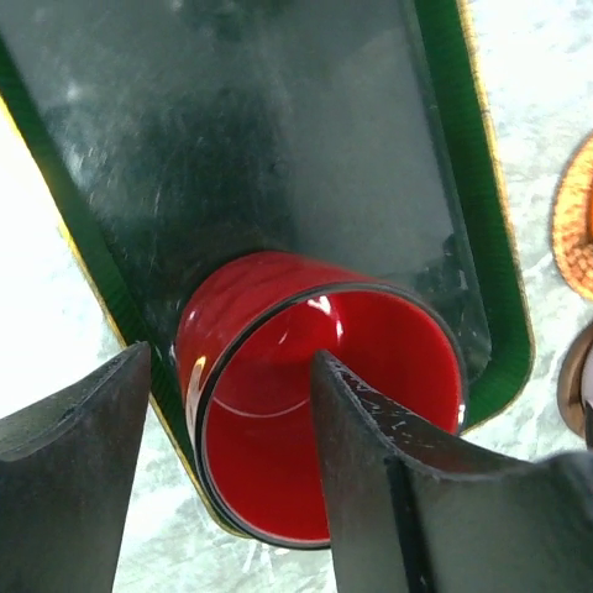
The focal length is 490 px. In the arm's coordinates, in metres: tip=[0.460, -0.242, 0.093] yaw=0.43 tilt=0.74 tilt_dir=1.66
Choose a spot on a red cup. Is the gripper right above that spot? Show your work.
Red cup: pixel (374, 358)
Going straight down, the gripper lands at: (203, 325)
Error right in the image ≈ 0.064 m
Error up in the image ≈ -0.012 m
Image right, in the arm's axes = (cos(yaw), sin(yaw)) = (cos(0.43), sin(0.43)) = (0.909, 0.417)
Image up, in the arm's axes = (-sin(yaw), cos(yaw)) = (-0.417, 0.909)
Move = error right × image right + error up × image up = 0.064 × (0.909, 0.417) + (-0.012) × (-0.417, 0.909) = (0.063, 0.016) m
Target = tip + move = (0.460, -0.242) + (0.063, 0.016) = (0.523, -0.226) m
Length of the move = √(0.063² + 0.016²) = 0.065 m
Lined up (within 0.02 m)? 0.065 ≥ 0.02, so no
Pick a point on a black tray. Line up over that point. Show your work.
Black tray: pixel (262, 148)
Going straight down, the gripper lands at: (203, 325)
Error right in the image ≈ 0.031 m
Error up in the image ≈ 0.070 m
Image right, in the arm's axes = (cos(yaw), sin(yaw)) = (cos(0.43), sin(0.43)) = (0.909, 0.417)
Image up, in the arm's axes = (-sin(yaw), cos(yaw)) = (-0.417, 0.909)
Move = error right × image right + error up × image up = 0.031 × (0.909, 0.417) + 0.070 × (-0.417, 0.909) = (-0.001, 0.077) m
Target = tip + move = (0.460, -0.242) + (-0.001, 0.077) = (0.459, -0.165) m
Length of the move = √((-0.001)² + 0.077²) = 0.077 m
Lined up before the move (within 0.02 m)? 0.077 ≥ 0.02, so no
